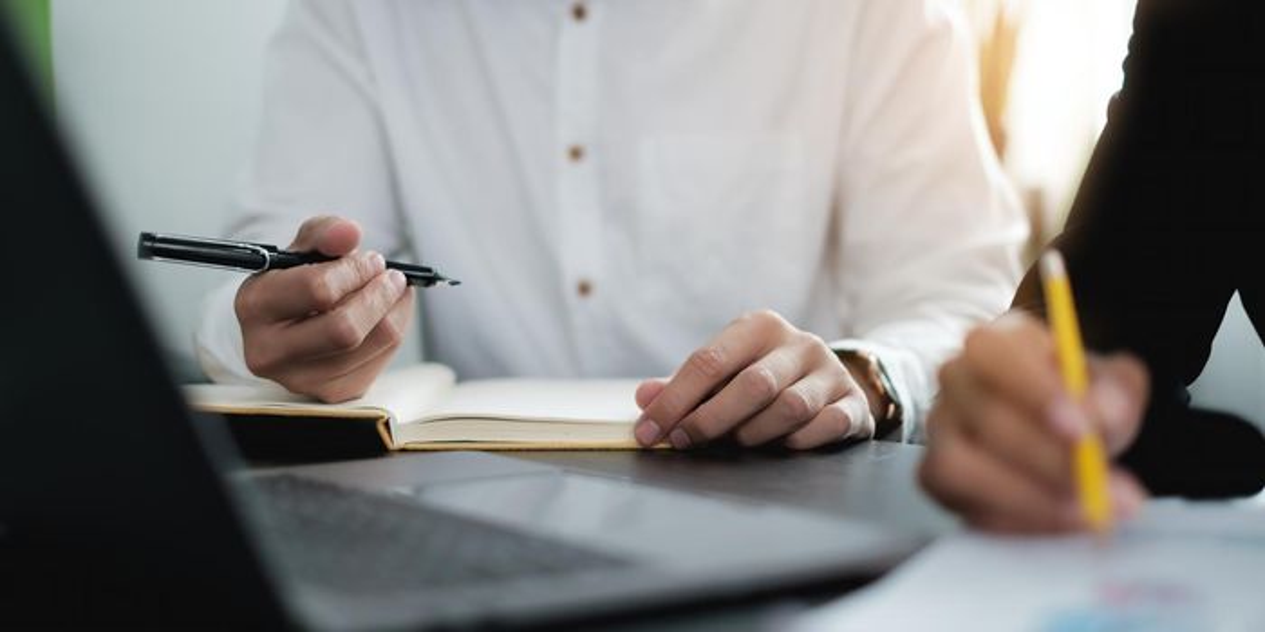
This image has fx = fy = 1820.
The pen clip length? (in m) Approx. 0.066 m.
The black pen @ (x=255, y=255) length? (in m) Approx. 0.164 m.
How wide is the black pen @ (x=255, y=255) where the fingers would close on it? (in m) Approx. 0.013 m.
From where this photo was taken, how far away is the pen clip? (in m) Approx. 0.913 m.
